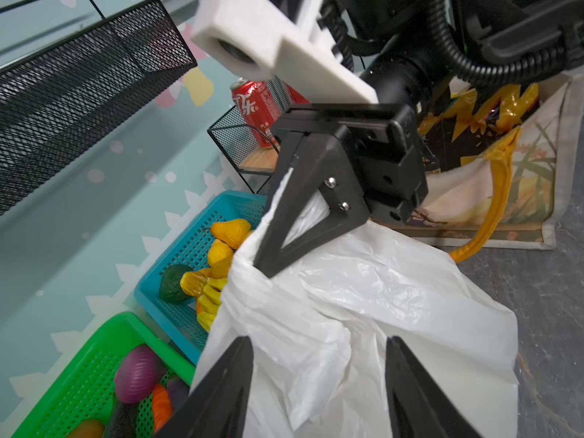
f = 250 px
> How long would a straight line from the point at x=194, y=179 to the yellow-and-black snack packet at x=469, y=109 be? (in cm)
54 centimetres
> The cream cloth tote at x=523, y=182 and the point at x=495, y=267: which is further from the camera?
The point at x=495, y=267
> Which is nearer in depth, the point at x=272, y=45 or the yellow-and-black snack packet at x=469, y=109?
The point at x=272, y=45
